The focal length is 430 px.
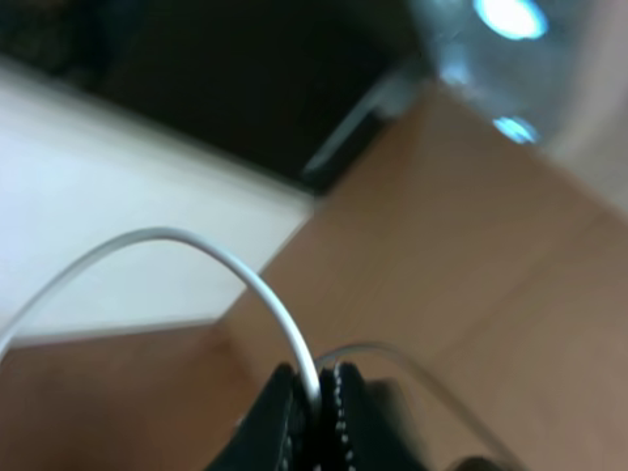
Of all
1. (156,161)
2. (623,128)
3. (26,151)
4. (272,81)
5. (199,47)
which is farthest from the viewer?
(623,128)

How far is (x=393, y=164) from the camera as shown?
884 millimetres

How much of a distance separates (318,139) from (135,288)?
43.4cm

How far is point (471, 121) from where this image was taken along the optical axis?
82.7cm

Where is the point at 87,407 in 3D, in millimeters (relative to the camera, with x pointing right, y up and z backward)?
(-337, -255, -629)

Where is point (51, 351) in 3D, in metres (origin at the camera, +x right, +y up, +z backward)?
(-0.407, -0.180, -0.657)

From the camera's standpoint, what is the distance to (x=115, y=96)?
49.8cm

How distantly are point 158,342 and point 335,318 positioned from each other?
355 mm

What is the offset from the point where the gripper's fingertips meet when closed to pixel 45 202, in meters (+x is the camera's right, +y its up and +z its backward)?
(-0.331, 0.075, -0.427)

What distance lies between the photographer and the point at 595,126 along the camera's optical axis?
1.553 meters

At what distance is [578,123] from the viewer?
61.15 inches

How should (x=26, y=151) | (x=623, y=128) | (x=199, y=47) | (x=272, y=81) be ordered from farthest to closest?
1. (x=623, y=128)
2. (x=272, y=81)
3. (x=199, y=47)
4. (x=26, y=151)

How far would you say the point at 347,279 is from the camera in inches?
34.69

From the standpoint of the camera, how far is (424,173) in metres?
0.848

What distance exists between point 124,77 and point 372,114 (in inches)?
20.07

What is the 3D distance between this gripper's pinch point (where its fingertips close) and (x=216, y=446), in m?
0.758

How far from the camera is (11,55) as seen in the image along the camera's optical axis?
1.306 feet

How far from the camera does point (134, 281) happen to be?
0.749 m

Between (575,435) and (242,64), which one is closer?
(242,64)

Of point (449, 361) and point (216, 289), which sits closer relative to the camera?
point (449, 361)

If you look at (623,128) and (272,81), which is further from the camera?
(623,128)

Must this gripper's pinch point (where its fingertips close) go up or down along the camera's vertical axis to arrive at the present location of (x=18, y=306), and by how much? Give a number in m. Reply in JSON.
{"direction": "down", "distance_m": 0.070}

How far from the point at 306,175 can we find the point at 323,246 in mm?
160

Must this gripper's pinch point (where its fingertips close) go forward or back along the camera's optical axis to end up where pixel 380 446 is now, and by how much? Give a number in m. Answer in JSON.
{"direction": "back", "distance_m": 0.035}

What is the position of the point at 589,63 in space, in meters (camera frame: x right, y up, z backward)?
(0.891, 0.557, -1.354)

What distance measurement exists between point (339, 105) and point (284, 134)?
0.125 metres

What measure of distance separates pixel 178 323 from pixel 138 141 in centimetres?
49.0
